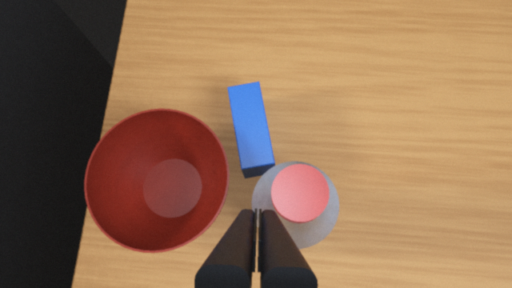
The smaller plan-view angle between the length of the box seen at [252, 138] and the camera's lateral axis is 80 deg.
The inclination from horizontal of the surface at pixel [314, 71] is 0 deg.
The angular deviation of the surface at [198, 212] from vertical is 41 deg.
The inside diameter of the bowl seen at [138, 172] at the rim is 11.4 centimeters.
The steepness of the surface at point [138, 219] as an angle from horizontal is 51 deg.
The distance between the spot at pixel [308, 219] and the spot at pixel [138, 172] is 21.7 centimeters.
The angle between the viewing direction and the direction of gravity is 15 deg.
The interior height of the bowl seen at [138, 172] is 5.3 centimeters.
